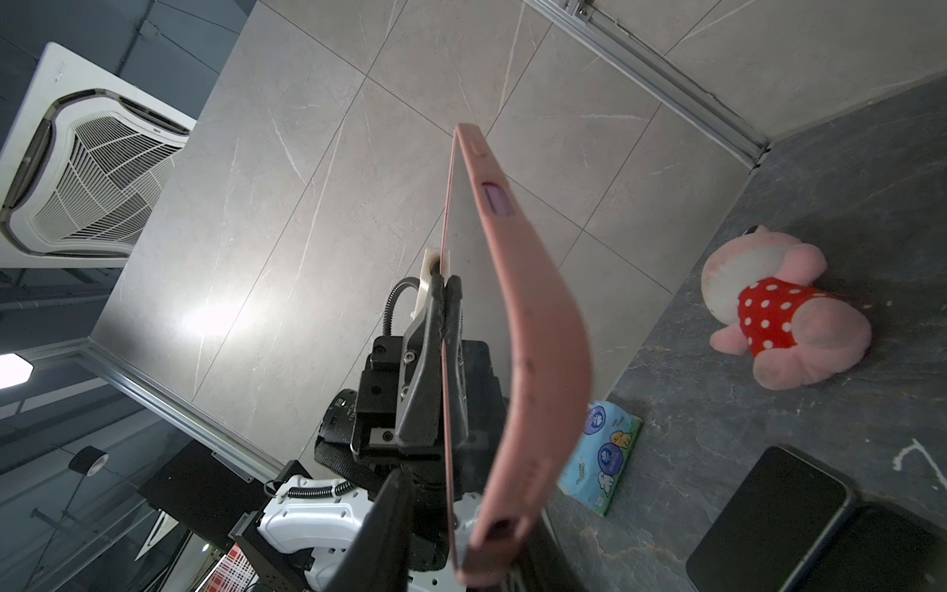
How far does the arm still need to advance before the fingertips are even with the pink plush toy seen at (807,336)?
181 mm

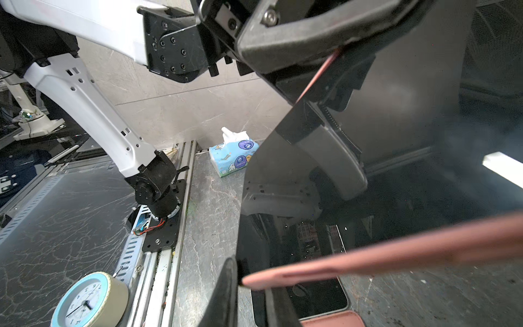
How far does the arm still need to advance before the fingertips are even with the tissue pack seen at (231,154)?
411 mm

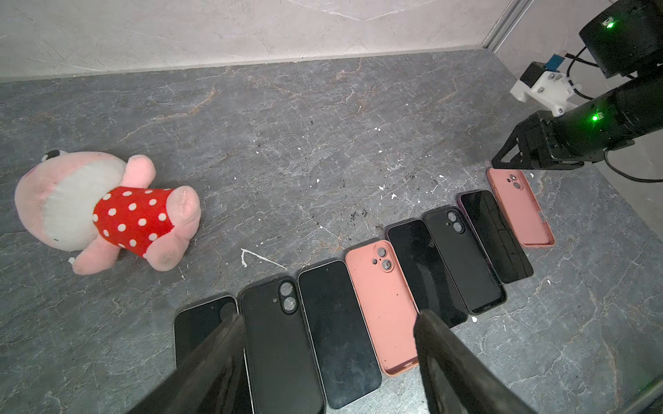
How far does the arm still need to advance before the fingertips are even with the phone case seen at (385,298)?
165 mm

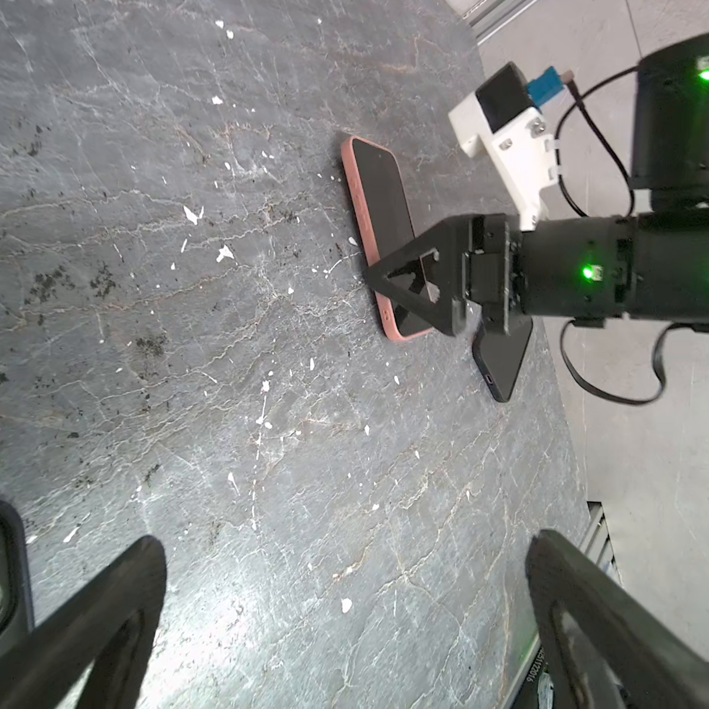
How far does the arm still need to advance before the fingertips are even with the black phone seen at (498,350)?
314 mm

